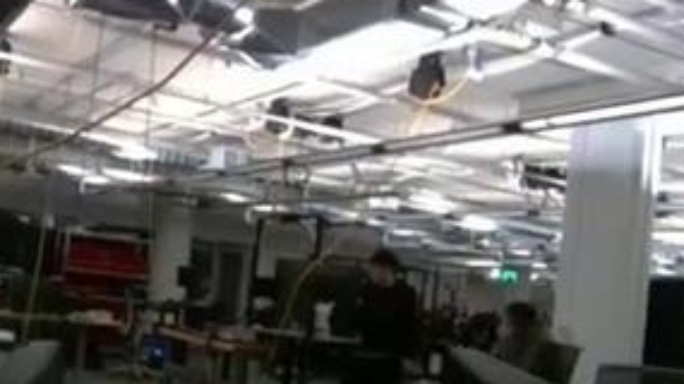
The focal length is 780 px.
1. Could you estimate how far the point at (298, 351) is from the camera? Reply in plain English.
Relative to the camera, the point at (298, 351) sits at a depth of 529.3 centimeters.
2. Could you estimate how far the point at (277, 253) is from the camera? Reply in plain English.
Relative to the camera, the point at (277, 253) sits at a depth of 592.0 centimeters.
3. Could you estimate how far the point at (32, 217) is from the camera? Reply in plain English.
Relative to the camera, the point at (32, 217) sits at a depth of 533.5 centimeters.
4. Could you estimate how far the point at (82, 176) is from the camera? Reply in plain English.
Relative to the camera, the point at (82, 176) sits at a depth of 551.6 centimeters.
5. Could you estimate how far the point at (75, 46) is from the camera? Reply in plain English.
Relative to the camera, the point at (75, 46) sits at a depth of 520.2 centimeters.
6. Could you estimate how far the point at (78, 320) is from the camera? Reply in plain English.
Relative to the camera, the point at (78, 320) sits at a depth of 545.6 centimeters.
